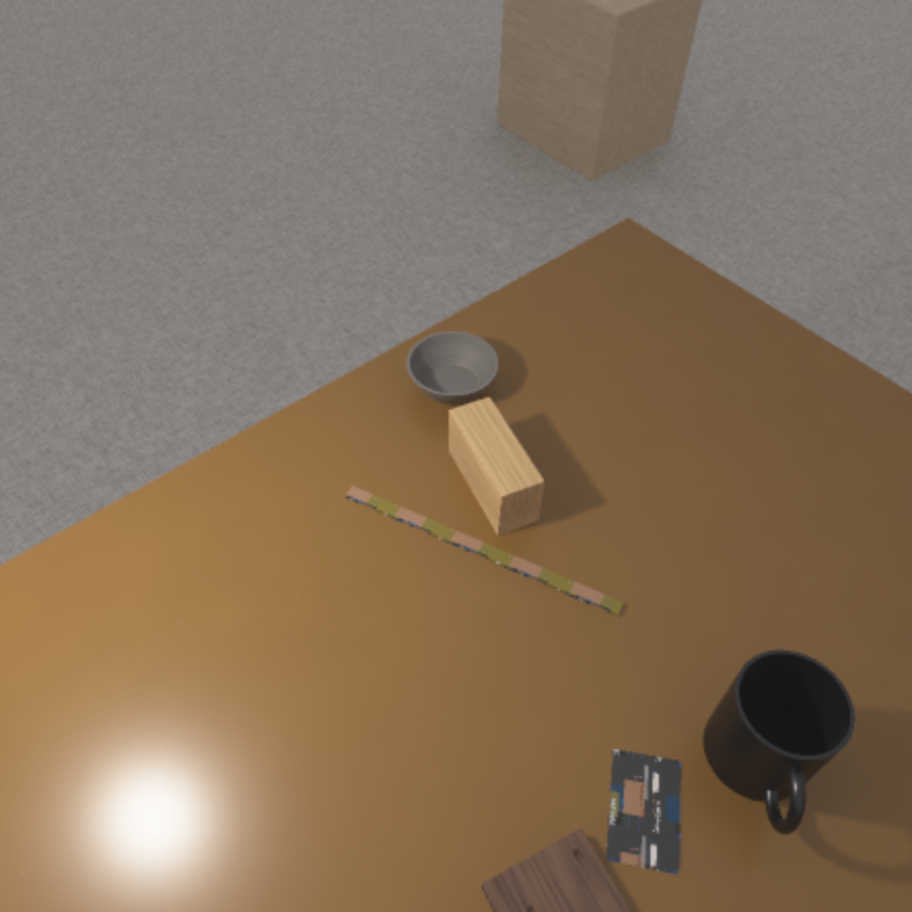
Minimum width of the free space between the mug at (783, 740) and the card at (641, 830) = 2.2 cm
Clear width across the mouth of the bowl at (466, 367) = 9.2 cm
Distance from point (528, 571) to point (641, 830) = 23.9 cm
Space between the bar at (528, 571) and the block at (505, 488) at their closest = 1.6 cm
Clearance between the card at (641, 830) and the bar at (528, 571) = 12.2 cm
